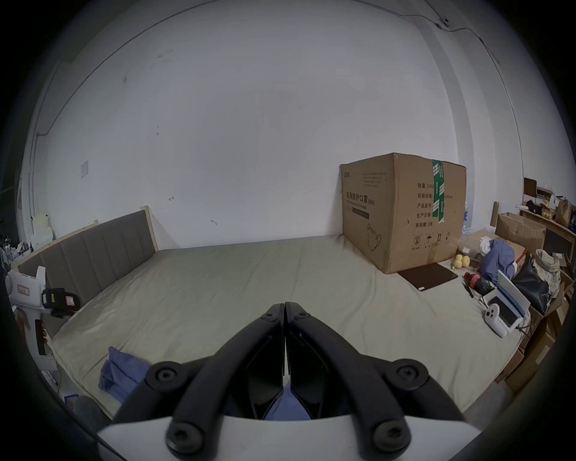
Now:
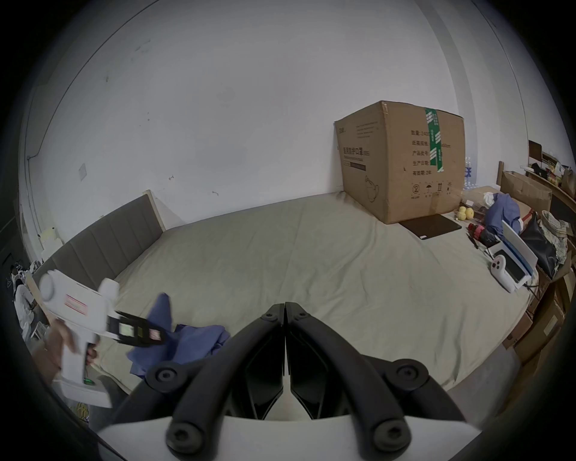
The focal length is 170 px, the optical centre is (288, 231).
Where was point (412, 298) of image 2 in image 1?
[410, 351]
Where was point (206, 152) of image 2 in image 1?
[211, 178]
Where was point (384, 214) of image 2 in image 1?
[384, 264]
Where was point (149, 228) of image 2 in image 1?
[142, 246]
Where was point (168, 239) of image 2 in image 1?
[160, 262]
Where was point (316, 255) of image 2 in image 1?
[317, 304]
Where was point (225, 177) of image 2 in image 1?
[226, 208]
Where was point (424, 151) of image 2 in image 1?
[428, 203]
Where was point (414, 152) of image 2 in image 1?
[418, 205]
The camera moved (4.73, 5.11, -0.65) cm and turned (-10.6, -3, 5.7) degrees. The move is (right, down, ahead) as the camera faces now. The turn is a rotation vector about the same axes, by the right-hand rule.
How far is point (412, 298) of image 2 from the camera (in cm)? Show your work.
In image 1: (410, 351)
Lens distortion: too large to triangulate
Depth ~ 31.9 cm
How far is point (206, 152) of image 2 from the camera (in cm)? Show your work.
In image 1: (211, 178)
Lens distortion: too large to triangulate
Depth ~ 102.8 cm
